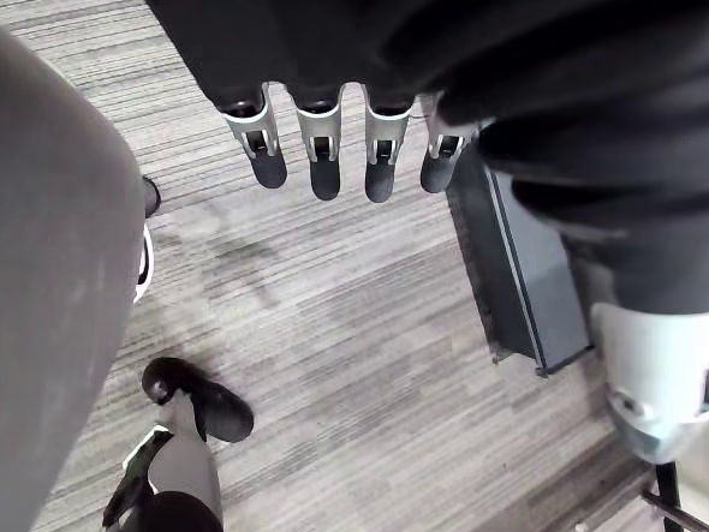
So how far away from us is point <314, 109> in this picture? ~0.120 metres
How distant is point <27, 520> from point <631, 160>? ~0.204 metres
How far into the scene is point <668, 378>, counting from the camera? ~0.085 metres
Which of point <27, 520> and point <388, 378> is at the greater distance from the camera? point <388, 378>
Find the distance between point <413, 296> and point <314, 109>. ~0.584 metres
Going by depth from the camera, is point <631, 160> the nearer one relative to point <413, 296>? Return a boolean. true
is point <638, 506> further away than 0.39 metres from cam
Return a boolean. true
